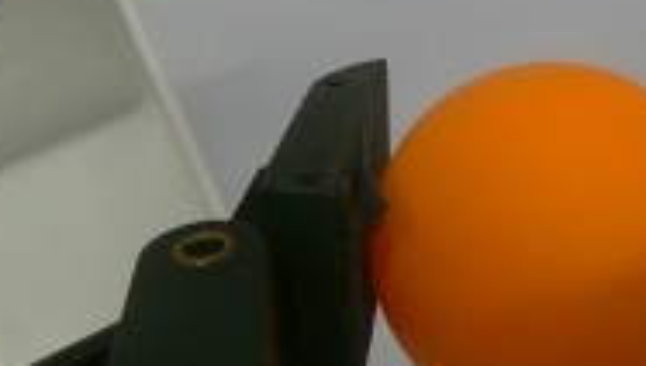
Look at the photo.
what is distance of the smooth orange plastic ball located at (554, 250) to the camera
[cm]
7.7 centimeters.
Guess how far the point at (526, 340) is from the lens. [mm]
79 millimeters.
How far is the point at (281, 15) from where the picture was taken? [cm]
26.8 centimeters.
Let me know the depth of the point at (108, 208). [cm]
24.3 centimeters.
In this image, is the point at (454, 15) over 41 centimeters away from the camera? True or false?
False.
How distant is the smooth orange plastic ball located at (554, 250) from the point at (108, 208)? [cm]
18.7 centimeters.
